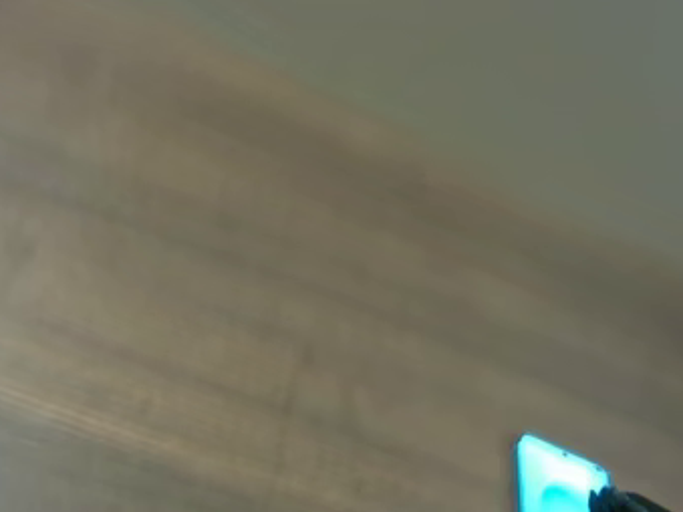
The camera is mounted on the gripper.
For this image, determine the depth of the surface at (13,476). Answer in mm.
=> The depth is 270 mm.
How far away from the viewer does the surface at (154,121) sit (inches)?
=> 19.0 in, roughly.
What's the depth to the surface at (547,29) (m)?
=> 0.551 m, roughly.
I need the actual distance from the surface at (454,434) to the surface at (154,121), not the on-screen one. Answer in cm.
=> I'd say 30.7 cm.
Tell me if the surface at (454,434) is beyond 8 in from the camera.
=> yes
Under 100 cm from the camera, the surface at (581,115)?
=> yes
